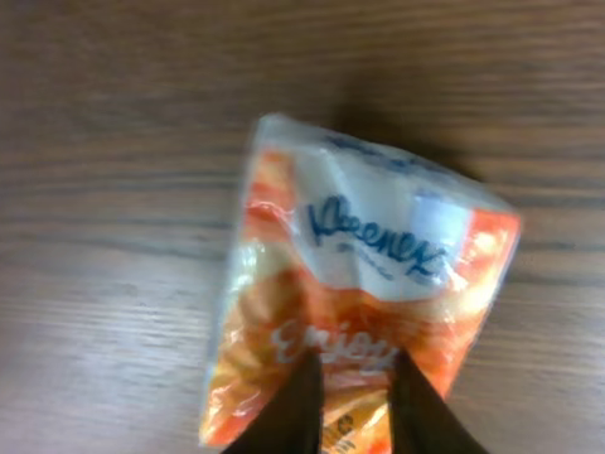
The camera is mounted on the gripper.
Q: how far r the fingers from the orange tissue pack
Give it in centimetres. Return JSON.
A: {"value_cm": 3.5}
